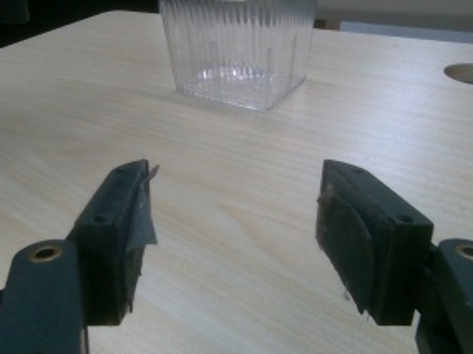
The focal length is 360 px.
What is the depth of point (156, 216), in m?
0.208
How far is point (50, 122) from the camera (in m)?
0.311
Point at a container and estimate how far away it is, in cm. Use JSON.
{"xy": [234, 7], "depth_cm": 25.5}
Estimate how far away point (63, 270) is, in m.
0.062
